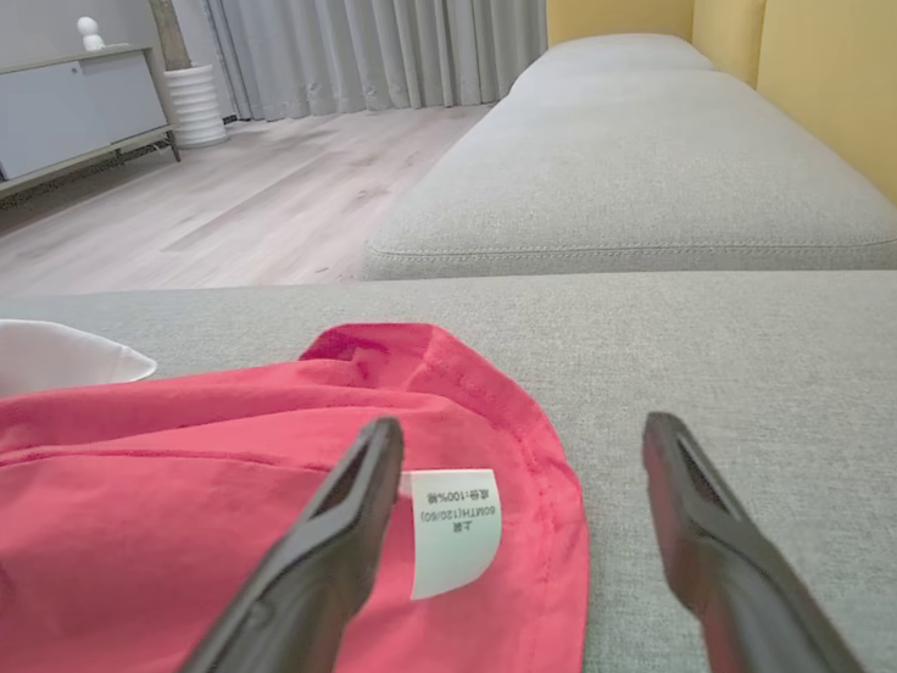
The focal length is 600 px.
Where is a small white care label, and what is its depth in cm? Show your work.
Pixel: (455, 527)
Endpoints: (452, 469), (458, 587)
Apparent size = sqrt((458 - 452)^2 + (587 - 469)^2) = 118 px
Actual size ≈ 3.2 cm
Depth = focal length * actual size / apparent size = 600 * 3.2 / 118 = 16.3 cm
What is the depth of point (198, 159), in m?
2.754
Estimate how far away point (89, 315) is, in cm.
40.8
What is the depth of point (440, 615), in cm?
15.6
